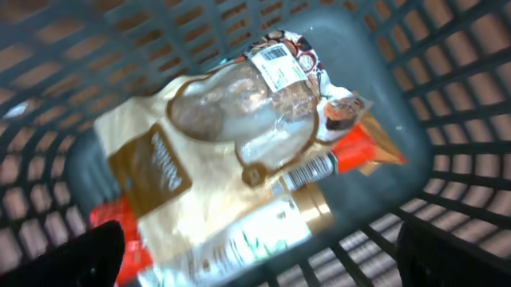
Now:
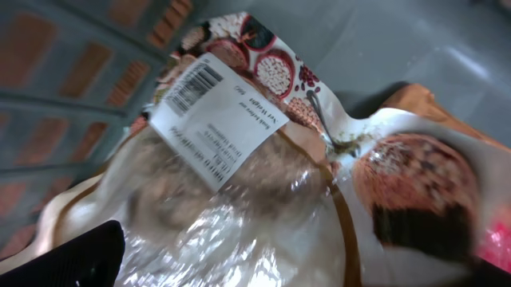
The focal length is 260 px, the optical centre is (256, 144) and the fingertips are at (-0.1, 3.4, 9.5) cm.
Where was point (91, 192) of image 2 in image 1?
[202, 80]
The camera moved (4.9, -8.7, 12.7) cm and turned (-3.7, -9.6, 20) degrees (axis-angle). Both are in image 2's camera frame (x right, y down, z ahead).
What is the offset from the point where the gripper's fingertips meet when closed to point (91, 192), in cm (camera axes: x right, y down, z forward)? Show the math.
Same point in image 1: (202, 80)
Lens distortion: small
With the camera's turn undone = (202, 80) rotated by (3.7, 9.6, -20) degrees = (224, 79)
Shift in x = 224 - 91 = 133 px
Pixels from centre = 224 - 256 = -32 px
Depth = (focal length · move right - pixels from centre · move ahead) / shift = (260 · 4.9 - (-32) · 12.7) / 133 = (1274 - (-406.4)) / 133 = 1680.4 / 133 = 12.6 cm
Right of the camera = (x - centre x) · depth / focal length = (91 - 256) · 12.6 / 260 = -8.0 cm
Down from the camera = (y - centre y) · depth / focal length = (192 - 144) · 12.6 / 260 = 2.3 cm
Offset = (right, down, depth) - fingertips = (-8.0, 2.3, 12.6) - (-0.1, 3.4, 9.5) = (-7.9, -1.1, 3.1) cm
Would the fingertips close on that exact spot? no
